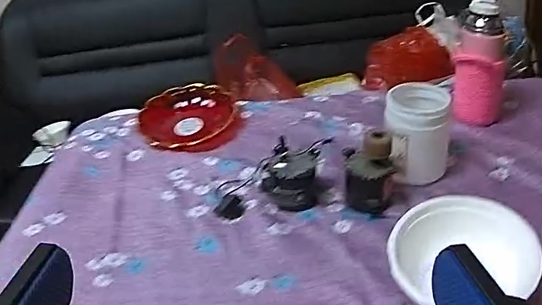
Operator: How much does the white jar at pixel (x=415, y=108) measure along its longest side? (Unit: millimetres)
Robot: 128 mm
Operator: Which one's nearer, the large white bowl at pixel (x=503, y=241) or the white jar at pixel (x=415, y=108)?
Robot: The large white bowl
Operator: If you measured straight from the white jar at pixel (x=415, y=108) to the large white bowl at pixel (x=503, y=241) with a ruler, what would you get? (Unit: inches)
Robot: 7.7 in
